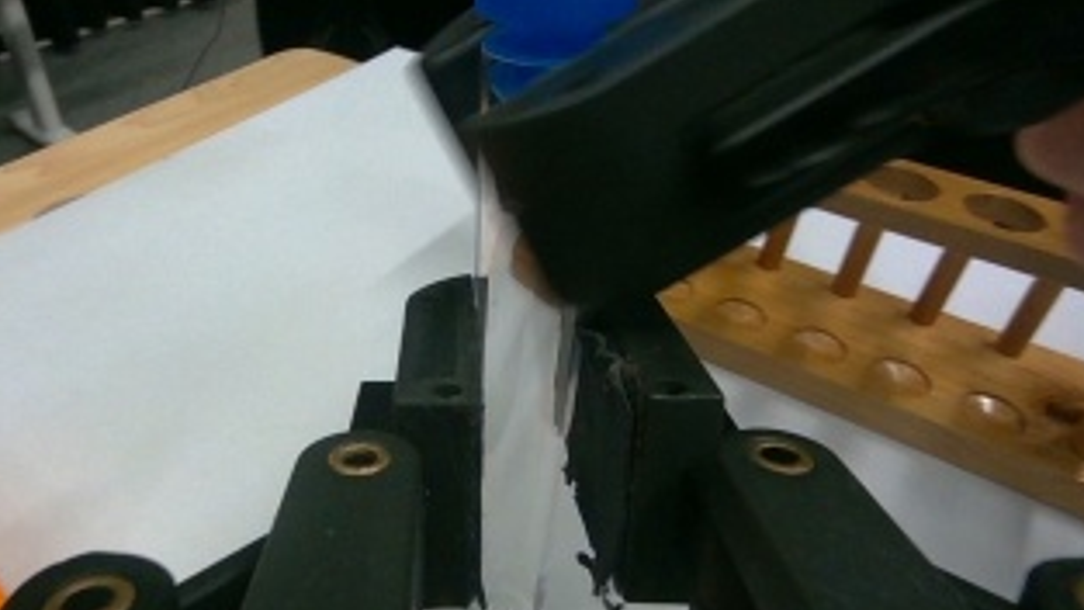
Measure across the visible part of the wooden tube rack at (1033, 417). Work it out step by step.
True size ≈ 8.9 cm
Edge pixels: (892, 434), (995, 188)
Size in the image = sqrt((995 - 892)^2 + (434 - 188)^2) = 267 px
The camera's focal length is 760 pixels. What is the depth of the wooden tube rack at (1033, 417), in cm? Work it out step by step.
Depth = focal length * true size / size in the image = 760 * 8.9 / 267 = 25.3 cm
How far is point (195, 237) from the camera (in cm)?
35.3
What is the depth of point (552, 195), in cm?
6.4
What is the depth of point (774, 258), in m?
0.318
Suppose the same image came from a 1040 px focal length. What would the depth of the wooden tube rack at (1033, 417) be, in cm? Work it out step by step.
Depth = focal length * true size / size in the image = 1040 * 8.9 / 267 = 34.7 cm
